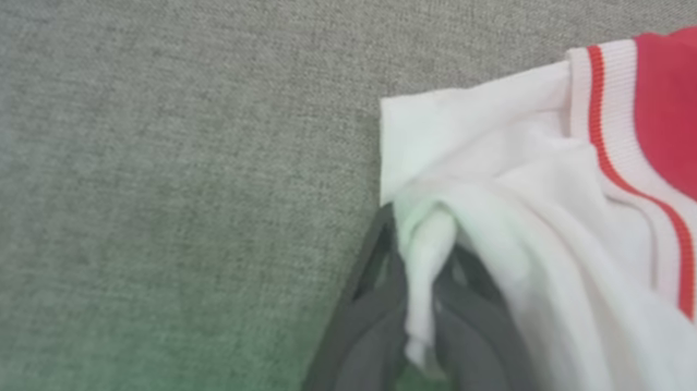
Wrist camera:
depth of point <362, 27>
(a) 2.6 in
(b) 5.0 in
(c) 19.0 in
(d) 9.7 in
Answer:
b
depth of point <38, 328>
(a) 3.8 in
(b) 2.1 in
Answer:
a
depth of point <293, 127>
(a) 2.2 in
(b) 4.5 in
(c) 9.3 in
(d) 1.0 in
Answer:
b
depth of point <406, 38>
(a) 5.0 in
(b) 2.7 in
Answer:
a
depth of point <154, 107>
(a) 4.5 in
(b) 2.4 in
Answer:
a
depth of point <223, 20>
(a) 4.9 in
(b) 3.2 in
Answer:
a
